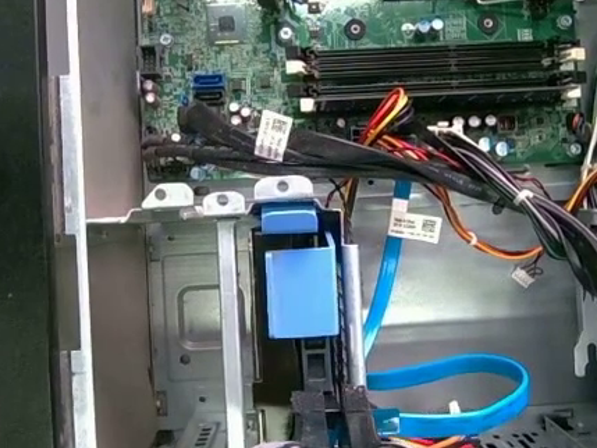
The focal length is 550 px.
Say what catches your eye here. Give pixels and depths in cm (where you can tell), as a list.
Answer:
- grey cage (188, 319): 31.5 cm
- loose blue flat wire (452, 423)
- blue carrier (304, 292): 16.4 cm

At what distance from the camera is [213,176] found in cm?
30.2

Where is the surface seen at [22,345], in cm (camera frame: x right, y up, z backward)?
(-7.3, -3.2, -14.6)

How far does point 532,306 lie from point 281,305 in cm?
21.4

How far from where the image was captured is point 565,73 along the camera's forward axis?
290 mm

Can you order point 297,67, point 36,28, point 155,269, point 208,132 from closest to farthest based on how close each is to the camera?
1. point 36,28
2. point 208,132
3. point 297,67
4. point 155,269

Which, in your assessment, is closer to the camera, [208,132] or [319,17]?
[208,132]

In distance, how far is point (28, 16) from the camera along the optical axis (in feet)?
0.48

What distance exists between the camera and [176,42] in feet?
0.99

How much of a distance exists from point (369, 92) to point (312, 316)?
165 millimetres

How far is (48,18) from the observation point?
5.88 inches

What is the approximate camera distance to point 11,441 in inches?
5.74

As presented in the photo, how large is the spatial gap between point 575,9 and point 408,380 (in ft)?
0.82

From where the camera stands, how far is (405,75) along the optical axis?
0.977 ft

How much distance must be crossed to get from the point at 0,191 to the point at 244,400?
9.0cm

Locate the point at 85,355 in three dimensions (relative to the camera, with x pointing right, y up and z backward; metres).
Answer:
(-0.059, -0.036, -0.154)

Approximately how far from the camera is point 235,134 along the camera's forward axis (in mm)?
239

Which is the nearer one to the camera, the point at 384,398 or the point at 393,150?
the point at 393,150
